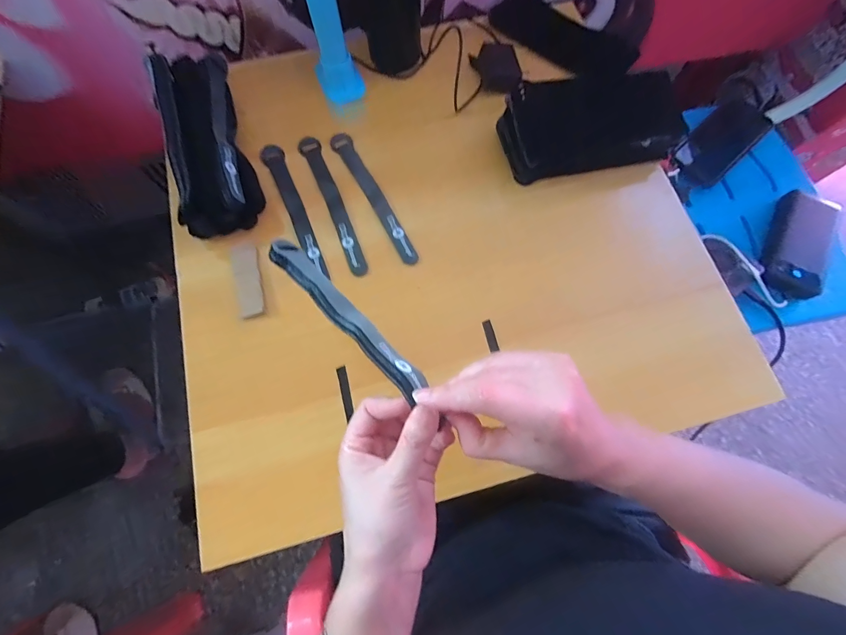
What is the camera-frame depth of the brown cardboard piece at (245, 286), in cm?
41.5
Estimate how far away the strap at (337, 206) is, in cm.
43.9
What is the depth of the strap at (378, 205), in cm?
44.2
